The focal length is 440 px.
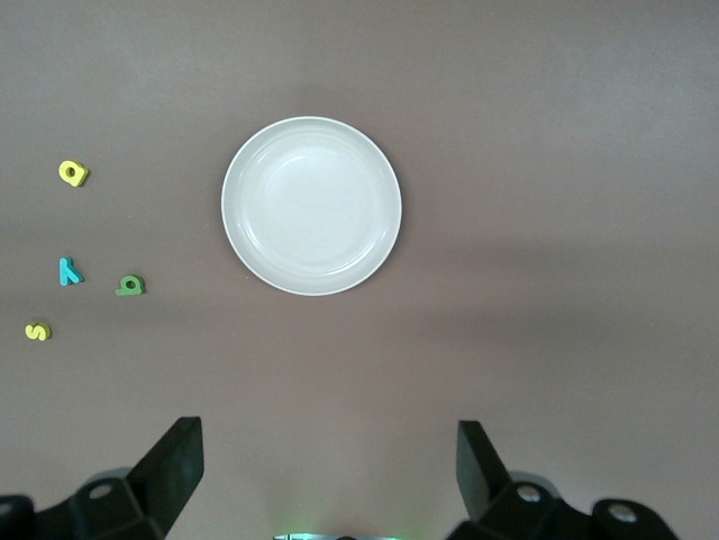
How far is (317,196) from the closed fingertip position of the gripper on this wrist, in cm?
36.6

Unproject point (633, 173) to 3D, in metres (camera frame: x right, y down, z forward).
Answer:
(0.311, -0.113, 0.496)

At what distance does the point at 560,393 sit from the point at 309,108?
0.479 metres

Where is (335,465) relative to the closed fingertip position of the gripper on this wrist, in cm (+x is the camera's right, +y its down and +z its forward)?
(-2.7, 21.2, 44.5)

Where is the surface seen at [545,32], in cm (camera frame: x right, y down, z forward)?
(19.3, -25.2, 45.4)

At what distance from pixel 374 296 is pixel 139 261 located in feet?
0.942

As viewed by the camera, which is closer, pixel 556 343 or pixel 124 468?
pixel 556 343

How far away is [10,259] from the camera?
520mm

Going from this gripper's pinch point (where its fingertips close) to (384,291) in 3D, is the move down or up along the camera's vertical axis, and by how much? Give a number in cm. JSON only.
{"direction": "up", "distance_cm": 3.5}

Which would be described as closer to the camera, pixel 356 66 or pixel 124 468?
pixel 356 66

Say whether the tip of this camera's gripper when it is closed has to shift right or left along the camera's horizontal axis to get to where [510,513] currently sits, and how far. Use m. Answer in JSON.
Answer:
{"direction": "right", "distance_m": 0.044}

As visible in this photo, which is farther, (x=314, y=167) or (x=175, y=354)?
(x=175, y=354)

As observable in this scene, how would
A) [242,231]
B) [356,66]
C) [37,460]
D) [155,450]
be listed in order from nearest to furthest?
[155,450], [356,66], [242,231], [37,460]

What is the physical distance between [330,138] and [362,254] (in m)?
0.135

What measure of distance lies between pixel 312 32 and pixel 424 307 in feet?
1.095

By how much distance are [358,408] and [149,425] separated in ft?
0.941

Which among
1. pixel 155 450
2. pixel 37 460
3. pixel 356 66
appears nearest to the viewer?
pixel 155 450

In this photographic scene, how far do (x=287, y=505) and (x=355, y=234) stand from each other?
1.366ft

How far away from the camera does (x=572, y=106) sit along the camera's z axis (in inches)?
18.68

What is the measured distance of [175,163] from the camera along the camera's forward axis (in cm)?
48.9

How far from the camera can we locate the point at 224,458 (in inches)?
23.83

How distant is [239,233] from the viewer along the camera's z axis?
0.498 m

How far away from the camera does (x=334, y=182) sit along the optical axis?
49.2cm

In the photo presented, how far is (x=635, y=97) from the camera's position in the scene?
472mm

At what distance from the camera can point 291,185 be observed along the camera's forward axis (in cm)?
49.2

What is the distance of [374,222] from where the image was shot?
0.502 meters

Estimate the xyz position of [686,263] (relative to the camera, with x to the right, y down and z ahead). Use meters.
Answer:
(0.397, -0.010, 0.526)
